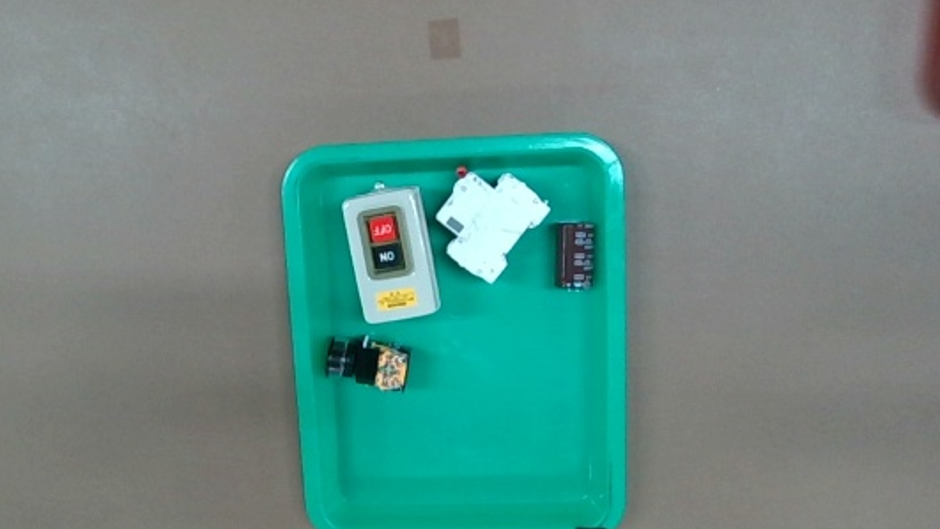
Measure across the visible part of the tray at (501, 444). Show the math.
Real size ≈ 26.2 cm
Opposite edges: (292, 347), (623, 336)
Size in pixels = √((623 - 292)² + (347 - 336)²) = 331 px
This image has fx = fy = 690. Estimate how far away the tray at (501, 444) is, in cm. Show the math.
Distance from the camera = focal length × real size / size in pixels = 690 × 26.2 / 331 = 54.6 cm
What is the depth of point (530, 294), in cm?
56.2
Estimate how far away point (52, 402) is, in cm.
61.0
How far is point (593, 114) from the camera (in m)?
0.536
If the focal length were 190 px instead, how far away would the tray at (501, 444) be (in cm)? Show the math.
Distance from the camera = focal length × real size / size in pixels = 190 × 26.2 / 331 = 15.0 cm
